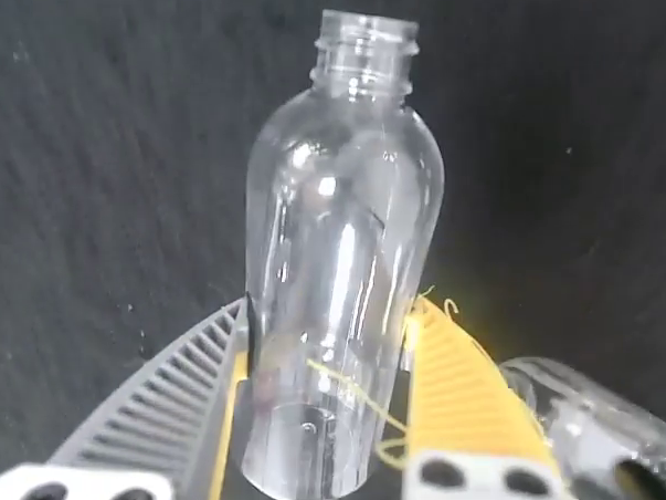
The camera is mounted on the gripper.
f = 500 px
Quick one: the surface at (585, 117) nearer the lens than the surface at (91, 2)? Answer yes or no. Answer: No
How far does the surface at (140, 220) lie from the point of view of this shot? No need to be exact. Answer: Approx. 126 mm
Give the depth of the surface at (14, 316) relative to the camera. No need to be exact. Answer: Approx. 142 mm
From the camera's point of view, is the surface at (441, 306) or the surface at (340, 3) farther away? Answer: The surface at (441, 306)
Work out how far the surface at (521, 173) is from the camera's viewpoint. No need to be exact. Answer: Approx. 125 mm
